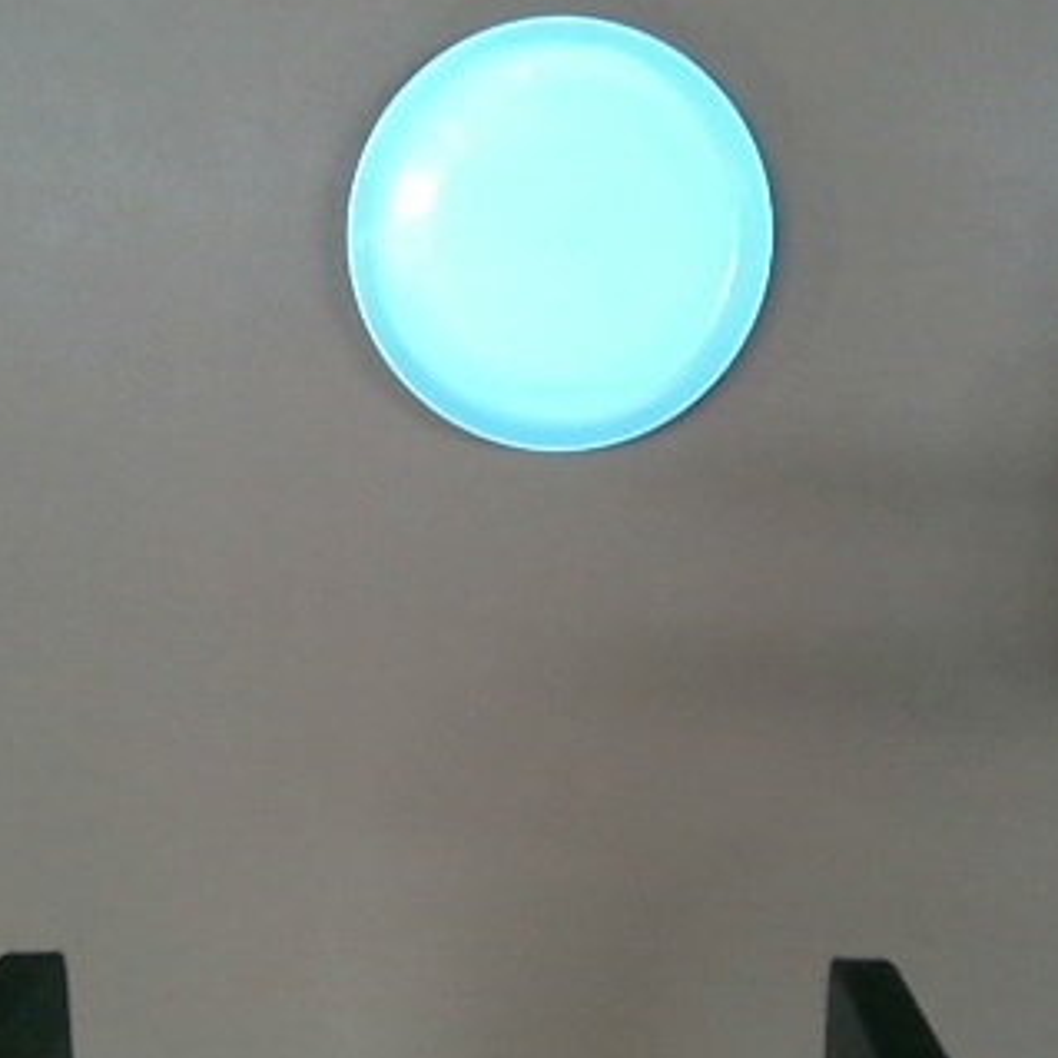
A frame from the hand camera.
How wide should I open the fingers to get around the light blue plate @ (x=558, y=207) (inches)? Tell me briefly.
The true width of the light blue plate @ (x=558, y=207) is 7in.
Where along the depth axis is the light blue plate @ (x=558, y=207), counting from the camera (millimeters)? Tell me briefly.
From where the picture was taken, the light blue plate @ (x=558, y=207) is about 572mm away.
